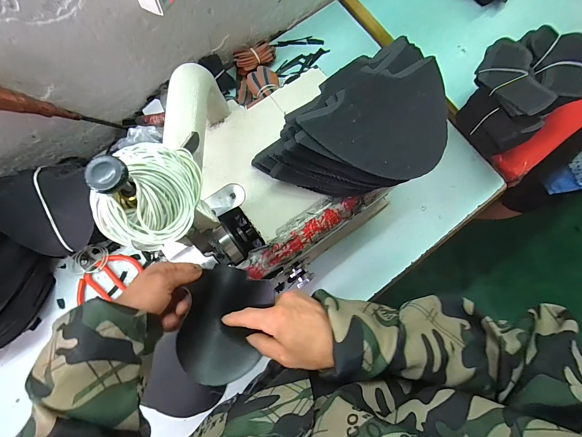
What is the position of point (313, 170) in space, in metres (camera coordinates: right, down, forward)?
(0.029, -0.061, 0.366)

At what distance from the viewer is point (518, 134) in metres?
0.472

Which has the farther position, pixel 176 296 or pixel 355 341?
pixel 176 296

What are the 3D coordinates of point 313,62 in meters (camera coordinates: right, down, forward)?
(0.047, -0.326, 0.592)

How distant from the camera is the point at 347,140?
333 mm

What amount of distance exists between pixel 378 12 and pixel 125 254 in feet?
2.335

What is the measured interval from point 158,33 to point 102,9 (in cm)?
8.7

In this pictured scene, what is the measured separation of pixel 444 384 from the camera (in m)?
0.272

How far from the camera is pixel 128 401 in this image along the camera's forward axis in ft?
0.875

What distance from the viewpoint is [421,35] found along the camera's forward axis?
0.593 metres

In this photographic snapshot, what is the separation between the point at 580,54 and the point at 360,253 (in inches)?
19.59

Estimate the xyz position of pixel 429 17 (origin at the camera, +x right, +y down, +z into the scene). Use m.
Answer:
(0.292, -0.423, 0.597)

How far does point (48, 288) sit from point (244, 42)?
584mm

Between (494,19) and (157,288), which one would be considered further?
(494,19)

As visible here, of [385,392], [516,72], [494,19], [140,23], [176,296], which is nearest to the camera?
[385,392]

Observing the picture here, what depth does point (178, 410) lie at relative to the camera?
469 mm

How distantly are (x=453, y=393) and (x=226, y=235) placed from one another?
299mm

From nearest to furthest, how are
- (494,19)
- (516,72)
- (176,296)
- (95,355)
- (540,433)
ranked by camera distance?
(540,433) → (95,355) → (176,296) → (516,72) → (494,19)

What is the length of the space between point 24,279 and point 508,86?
83.9cm

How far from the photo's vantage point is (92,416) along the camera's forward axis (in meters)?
0.245

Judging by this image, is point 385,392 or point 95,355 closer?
point 95,355

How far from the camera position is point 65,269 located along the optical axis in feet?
1.695

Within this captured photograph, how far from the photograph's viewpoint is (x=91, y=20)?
0.367 metres
